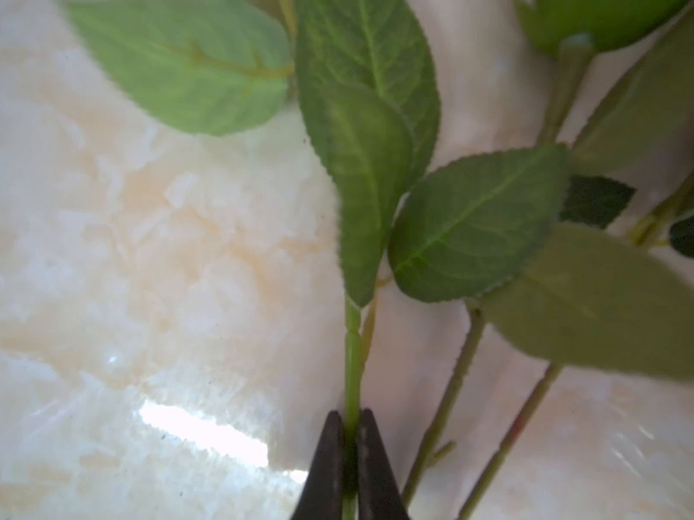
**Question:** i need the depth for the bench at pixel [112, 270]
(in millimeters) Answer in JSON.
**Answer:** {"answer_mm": 96}

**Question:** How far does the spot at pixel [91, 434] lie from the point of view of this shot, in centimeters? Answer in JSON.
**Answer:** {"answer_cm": 10}

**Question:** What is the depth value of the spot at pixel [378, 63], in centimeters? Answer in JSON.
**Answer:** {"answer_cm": 7}

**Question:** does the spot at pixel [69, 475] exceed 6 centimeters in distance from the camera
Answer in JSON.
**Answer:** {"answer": true}

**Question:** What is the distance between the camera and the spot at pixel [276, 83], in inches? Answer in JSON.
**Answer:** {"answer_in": 3}

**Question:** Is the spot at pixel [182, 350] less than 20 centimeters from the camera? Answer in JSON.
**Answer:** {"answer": true}

